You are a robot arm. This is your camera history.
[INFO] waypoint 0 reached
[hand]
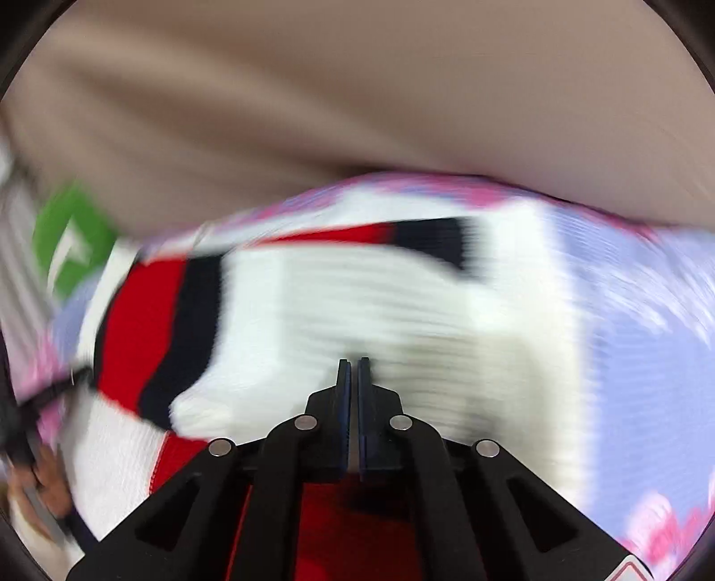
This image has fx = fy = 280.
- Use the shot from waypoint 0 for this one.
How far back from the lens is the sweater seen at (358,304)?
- Its depth is about 0.167 m.
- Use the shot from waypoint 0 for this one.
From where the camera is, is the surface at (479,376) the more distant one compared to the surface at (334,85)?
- No.
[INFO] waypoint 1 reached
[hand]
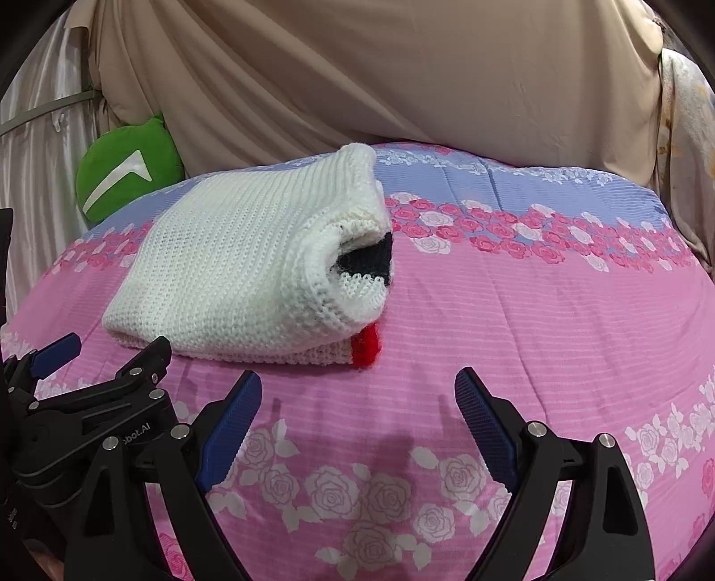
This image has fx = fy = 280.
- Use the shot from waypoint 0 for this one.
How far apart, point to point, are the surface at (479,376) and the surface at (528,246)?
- ~0.108 m
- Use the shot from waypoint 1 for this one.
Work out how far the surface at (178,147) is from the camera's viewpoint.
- The camera is 0.562 m from the surface at (178,147).
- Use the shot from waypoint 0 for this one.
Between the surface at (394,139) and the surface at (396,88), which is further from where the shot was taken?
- the surface at (394,139)
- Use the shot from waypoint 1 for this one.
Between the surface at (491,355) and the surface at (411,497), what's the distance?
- It comes to 0.112 m.
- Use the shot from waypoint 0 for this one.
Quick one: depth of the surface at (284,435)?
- Somewhere near 0.067 m.
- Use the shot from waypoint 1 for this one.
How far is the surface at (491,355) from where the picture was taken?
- Depth: 0.176 m.
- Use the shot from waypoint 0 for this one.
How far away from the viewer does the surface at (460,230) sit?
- I'd estimate 0.188 m.
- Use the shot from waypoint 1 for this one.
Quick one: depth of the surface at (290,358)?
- Approximately 0.171 m.
